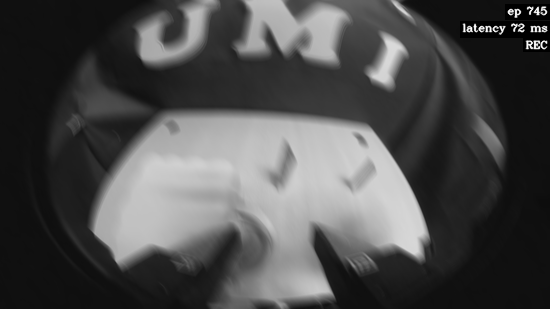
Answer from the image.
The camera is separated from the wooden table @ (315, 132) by 59 cm.
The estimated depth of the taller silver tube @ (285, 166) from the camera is 34 cm.
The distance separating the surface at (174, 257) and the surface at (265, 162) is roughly 41 cm.
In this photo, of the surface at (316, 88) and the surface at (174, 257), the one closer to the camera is the surface at (174, 257).
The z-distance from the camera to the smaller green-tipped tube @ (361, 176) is 37 cm.
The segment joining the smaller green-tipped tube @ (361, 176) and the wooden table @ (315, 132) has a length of 29 cm.
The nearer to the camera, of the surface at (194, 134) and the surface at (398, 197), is the surface at (398, 197).
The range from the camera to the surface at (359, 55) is 38 cm.
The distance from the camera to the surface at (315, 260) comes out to 25 cm.
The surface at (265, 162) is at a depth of 46 cm.
